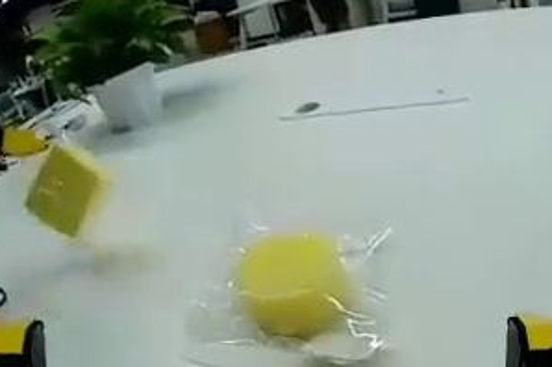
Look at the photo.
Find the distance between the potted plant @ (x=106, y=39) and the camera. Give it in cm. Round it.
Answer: 74 cm
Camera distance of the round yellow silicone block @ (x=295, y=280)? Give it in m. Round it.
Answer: 0.25 m
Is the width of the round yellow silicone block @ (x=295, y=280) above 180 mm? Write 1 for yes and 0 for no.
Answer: 0
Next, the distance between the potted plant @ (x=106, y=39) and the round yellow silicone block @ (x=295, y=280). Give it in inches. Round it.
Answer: 27 in
